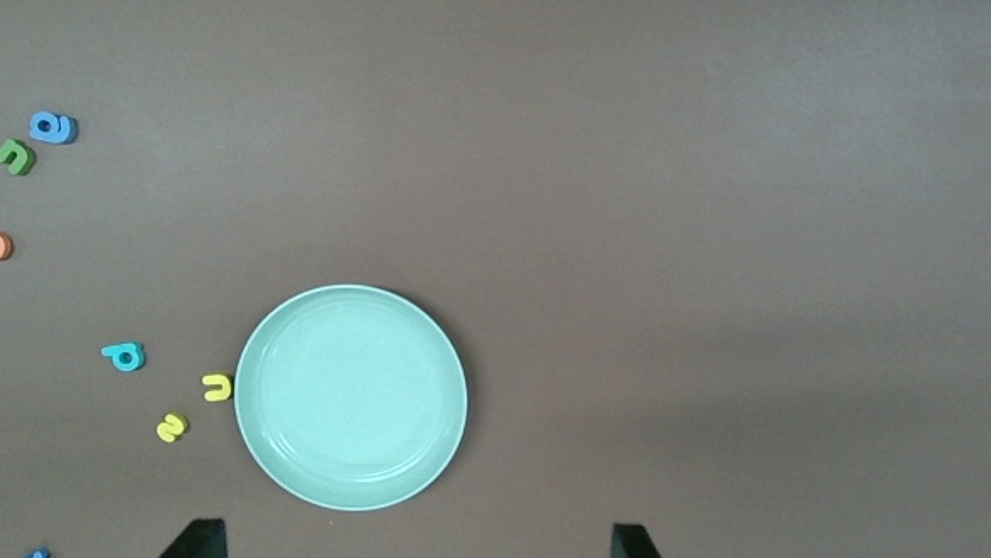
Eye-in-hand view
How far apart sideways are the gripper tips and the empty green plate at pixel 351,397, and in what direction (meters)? Left by 0.087 meters
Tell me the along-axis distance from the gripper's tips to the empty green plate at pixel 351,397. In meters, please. 0.405 meters
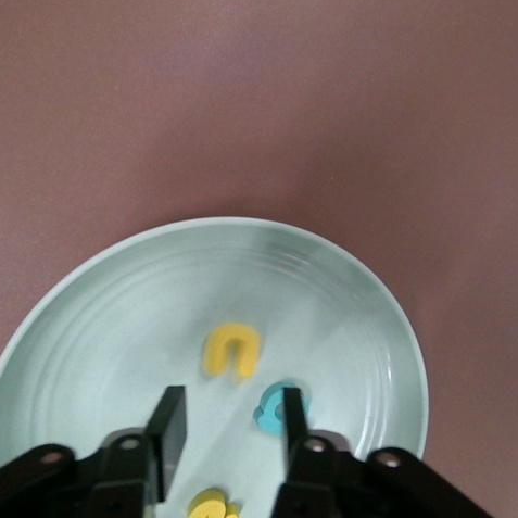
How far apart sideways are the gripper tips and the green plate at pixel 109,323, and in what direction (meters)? Left by 0.058 meters
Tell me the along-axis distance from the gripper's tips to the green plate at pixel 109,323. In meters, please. 0.027 meters
